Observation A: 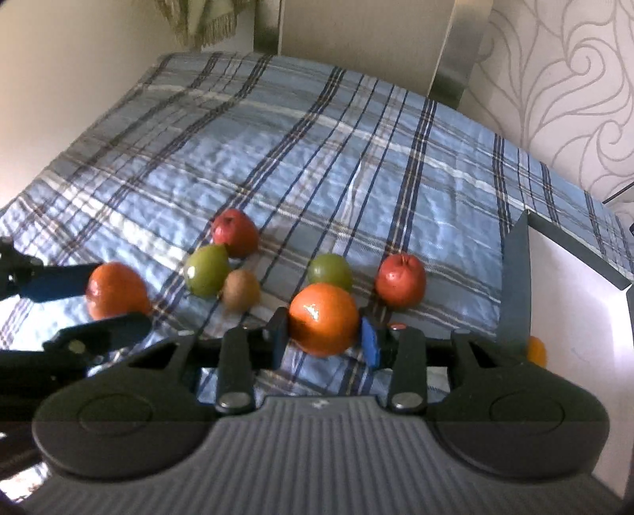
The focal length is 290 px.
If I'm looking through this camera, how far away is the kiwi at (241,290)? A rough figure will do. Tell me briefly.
Roughly 158 mm from the viewpoint.
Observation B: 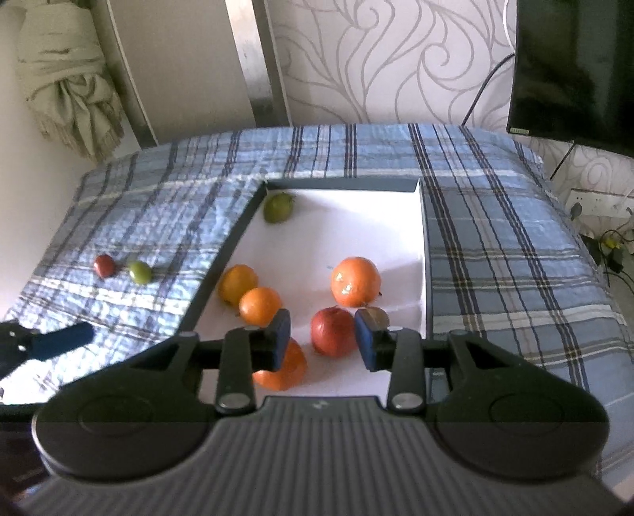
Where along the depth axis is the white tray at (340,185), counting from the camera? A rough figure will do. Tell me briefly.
Somewhere near 306 mm.
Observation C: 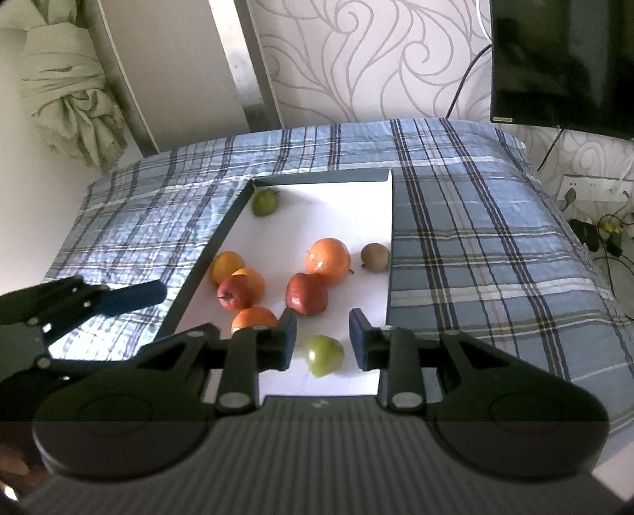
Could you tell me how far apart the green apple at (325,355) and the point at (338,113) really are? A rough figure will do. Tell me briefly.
553 mm
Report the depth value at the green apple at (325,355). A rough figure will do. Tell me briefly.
Close to 185 mm.
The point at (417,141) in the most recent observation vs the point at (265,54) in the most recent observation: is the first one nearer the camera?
yes
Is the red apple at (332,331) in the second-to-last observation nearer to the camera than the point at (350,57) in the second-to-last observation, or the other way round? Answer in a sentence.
Pretty sure it's the red apple at (332,331) in the second-to-last observation.
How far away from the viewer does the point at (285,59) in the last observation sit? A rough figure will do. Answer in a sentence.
Its depth is about 525 mm.
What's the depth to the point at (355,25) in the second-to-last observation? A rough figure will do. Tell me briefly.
Depth: 436 mm.
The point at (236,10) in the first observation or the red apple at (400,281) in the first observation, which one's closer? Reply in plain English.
Looks like the red apple at (400,281) in the first observation.
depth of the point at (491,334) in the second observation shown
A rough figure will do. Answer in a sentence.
Its depth is about 194 mm.
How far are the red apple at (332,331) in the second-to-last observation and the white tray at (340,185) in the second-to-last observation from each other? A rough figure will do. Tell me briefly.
approx 170 mm
